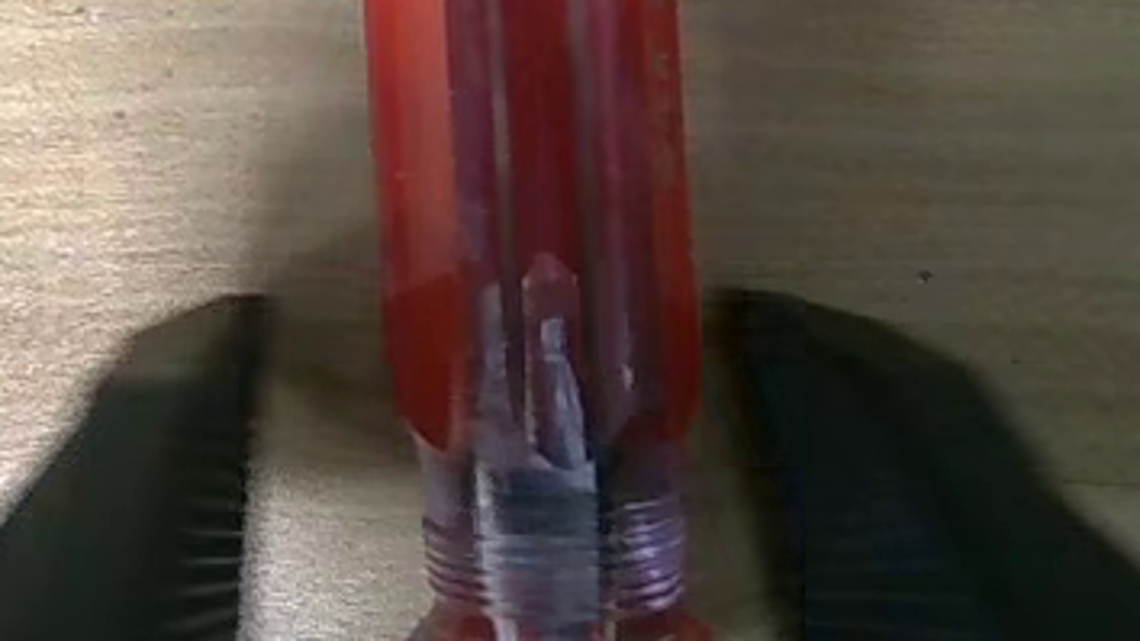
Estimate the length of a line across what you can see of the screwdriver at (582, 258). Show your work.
Real size ~ 2.2 cm
Edges: (384, 270), (692, 252)
Apparent size = sqrt((692 - 384)**2 + (270 - 252)**2) = 309 px
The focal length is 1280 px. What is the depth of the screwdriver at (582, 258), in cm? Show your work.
Distance = focal length * real size / apparent size = 1280 * 2.2 / 309 = 9.1 cm
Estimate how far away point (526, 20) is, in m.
0.086
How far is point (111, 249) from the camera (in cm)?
10.5
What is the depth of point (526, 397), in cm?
8.9
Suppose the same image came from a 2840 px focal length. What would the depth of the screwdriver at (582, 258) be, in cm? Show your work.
Distance = focal length * real size / apparent size = 2840 * 2.2 / 309 = 20.2 cm
